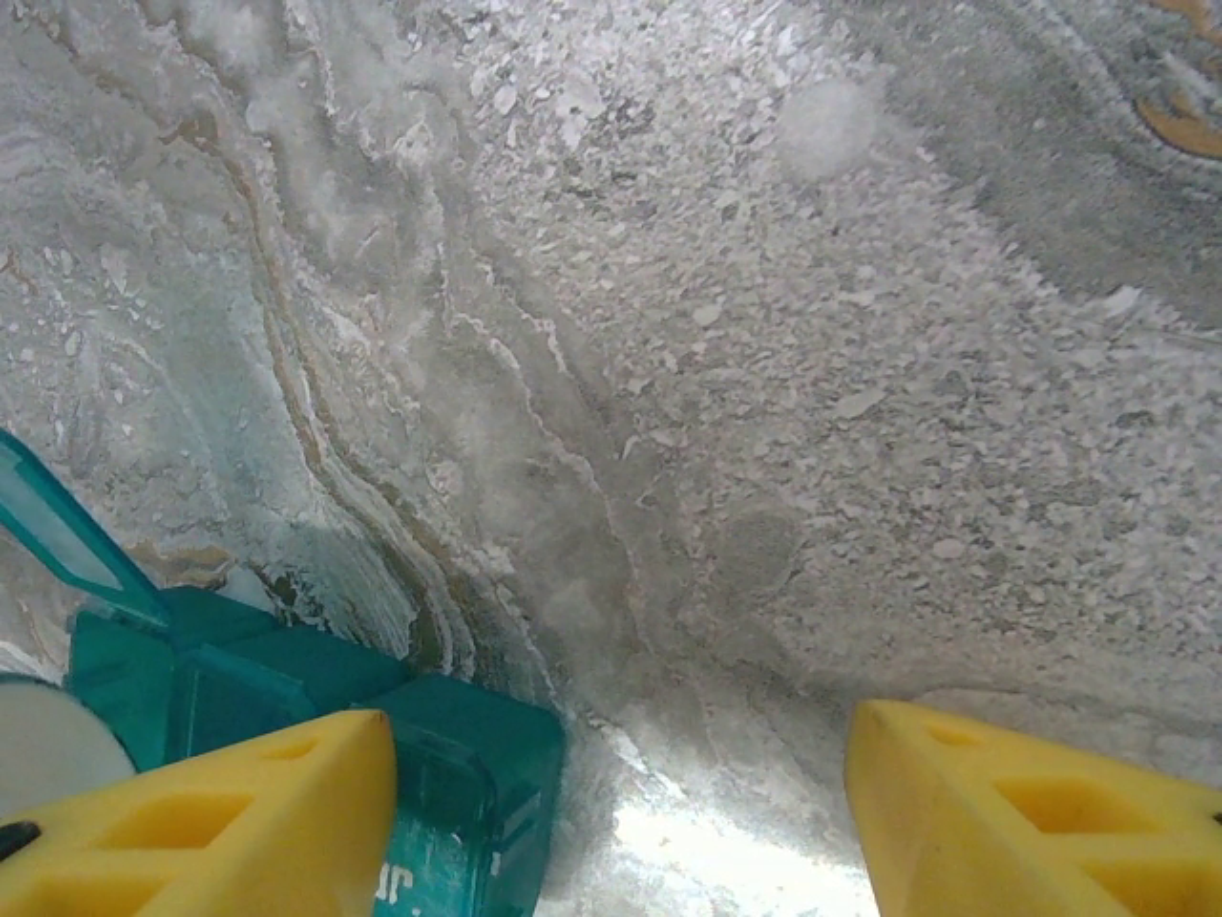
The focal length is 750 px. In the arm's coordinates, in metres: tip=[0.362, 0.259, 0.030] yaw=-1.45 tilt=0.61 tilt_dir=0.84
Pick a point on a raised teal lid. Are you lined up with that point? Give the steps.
Raised teal lid: at (58, 537)
Where the gripper would land, going straight down: (660, 709)
Error right in the image ≈ -0.081 m
Error up in the image ≈ 0.025 m
Image right, in the arm's axes = (cos(yaw), sin(yaw)) = (cos(-1.45), sin(-1.45)) = (0.121, -0.993)
Image up, in the arm's axes = (-sin(yaw), cos(yaw)) = (0.993, 0.121)
Move = error right · image right + error up · image up = -0.081 · (0.121, -0.993) + 0.025 · (0.993, 0.121) = (0.015, 0.083) m
New position = tip + move = (0.362, 0.259) + (0.015, 0.083) = (0.377, 0.342) m
Length of the move = √(0.015² + 0.083²) = 0.084 m
Lined up (within 0.02 m)? 0.084 ≥ 0.02, so no
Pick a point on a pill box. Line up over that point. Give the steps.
Pill box: at (459, 767)
Where the gripper would land, going straight down: (660, 709)
Error right in the image ≈ -0.019 m
Error up in the image ≈ -0.004 m
Image right, in the arm's axes = (cos(yaw), sin(yaw)) = (cos(-1.45), sin(-1.45)) = (0.121, -0.993)
Image up, in the arm's axes = (-sin(yaw), cos(yaw)) = (0.993, 0.121)
Move = error right · image right + error up · image up = -0.019 · (0.121, -0.993) + (-0.004) · (0.993, 0.121) = (-0.006, 0.018) m
New position = tip + move = (0.362, 0.259) + (-0.006, 0.018) = (0.356, 0.277) m
Length of the move = √((-0.006)² + 0.018²) = 0.019 m
Lined up to begin with (within 0.02 m)? 0.019 < 0.02, so yes
